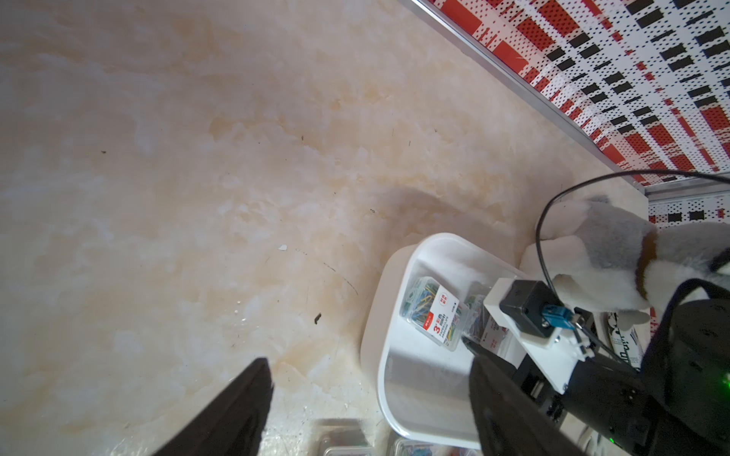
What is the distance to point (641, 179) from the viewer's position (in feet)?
2.083

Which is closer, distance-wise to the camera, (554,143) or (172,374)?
(172,374)

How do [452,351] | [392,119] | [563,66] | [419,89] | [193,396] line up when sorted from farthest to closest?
1. [563,66]
2. [419,89]
3. [392,119]
4. [452,351]
5. [193,396]

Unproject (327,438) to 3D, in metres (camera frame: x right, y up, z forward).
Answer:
(-0.038, -0.186, 0.238)

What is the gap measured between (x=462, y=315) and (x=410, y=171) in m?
0.167

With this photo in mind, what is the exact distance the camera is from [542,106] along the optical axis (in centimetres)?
46.2

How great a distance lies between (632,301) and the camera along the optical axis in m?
0.310

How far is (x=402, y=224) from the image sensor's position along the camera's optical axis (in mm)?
296

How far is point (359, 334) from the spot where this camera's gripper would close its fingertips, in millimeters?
175

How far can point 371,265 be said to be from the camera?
0.274 metres

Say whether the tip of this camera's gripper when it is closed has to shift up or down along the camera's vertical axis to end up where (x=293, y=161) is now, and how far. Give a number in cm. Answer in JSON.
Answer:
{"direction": "up", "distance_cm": 10.8}

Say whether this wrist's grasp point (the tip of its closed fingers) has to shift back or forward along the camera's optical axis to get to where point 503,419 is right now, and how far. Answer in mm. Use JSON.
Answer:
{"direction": "back", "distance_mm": 23}

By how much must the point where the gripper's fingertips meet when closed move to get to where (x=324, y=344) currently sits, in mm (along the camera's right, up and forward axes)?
(-42, -56, 149)

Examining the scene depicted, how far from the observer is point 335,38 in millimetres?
280

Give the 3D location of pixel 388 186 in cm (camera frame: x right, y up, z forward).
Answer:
(2.2, 4.2, 29.2)

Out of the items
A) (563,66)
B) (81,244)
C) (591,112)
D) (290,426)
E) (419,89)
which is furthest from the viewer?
(591,112)

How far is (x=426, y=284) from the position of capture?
0.891 feet

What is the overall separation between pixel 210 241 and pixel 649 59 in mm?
646

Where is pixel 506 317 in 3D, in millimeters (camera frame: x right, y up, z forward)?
(112, -70, 209)

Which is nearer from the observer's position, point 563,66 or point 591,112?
point 563,66

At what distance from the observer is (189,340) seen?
0.652 feet

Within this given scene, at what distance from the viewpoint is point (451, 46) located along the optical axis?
14.21 inches

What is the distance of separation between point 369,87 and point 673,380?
13.15 inches

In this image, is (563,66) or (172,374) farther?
(563,66)

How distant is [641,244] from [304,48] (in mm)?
429

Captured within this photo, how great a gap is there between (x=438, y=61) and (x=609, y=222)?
0.295 metres

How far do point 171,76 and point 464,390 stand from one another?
41.9 cm
